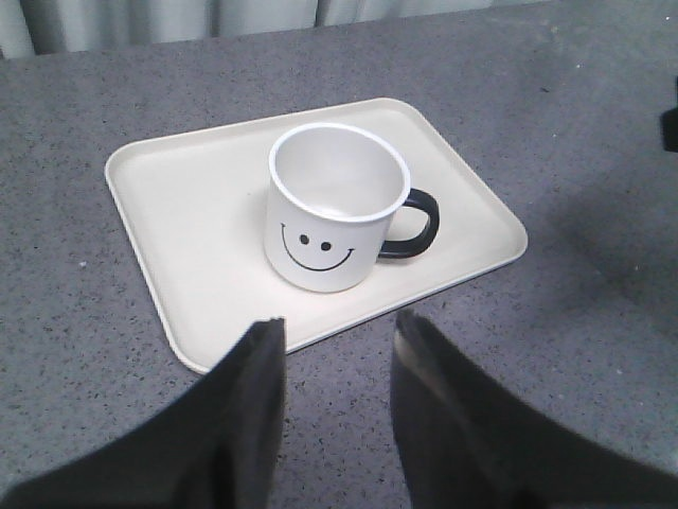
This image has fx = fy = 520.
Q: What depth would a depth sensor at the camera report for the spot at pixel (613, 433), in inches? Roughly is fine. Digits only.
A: 14
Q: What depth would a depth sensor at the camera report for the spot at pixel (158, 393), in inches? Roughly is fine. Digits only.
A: 12
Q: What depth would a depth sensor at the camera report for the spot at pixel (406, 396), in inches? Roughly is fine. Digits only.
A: 4
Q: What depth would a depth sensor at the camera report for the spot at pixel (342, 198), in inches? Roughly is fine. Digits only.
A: 16
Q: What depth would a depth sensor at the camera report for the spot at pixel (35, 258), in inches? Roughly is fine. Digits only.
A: 14
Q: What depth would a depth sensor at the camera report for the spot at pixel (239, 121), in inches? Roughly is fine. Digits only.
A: 19
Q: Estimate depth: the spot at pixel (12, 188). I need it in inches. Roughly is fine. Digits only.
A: 15
